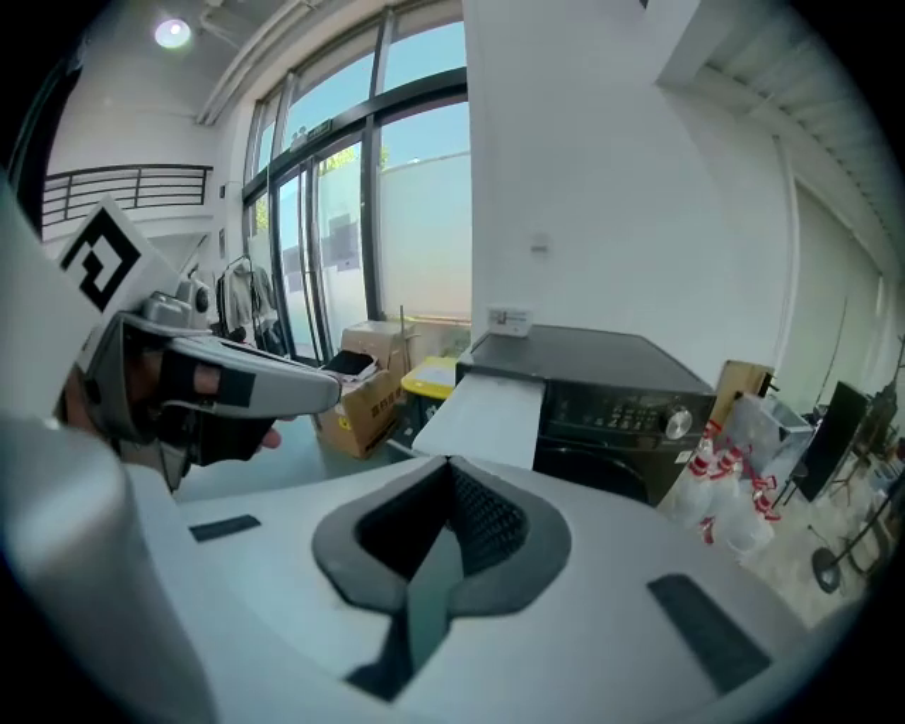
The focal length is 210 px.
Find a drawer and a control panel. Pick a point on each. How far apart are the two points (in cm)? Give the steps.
Drawer: at (489, 412), depth ≈ 36.6 cm
Control panel: at (624, 412), depth ≈ 34.1 cm
Offset in the image plane ≈ 26.9 cm
Depth offset = 36.6 − 34.1 = 2.5 cm
Distance = √(offset in the image plane² + depth offset²) = √(26.9² + 2.5²) = 27.0 cm
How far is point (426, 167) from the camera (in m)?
1.28
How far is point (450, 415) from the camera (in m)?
0.36
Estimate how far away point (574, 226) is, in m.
0.91
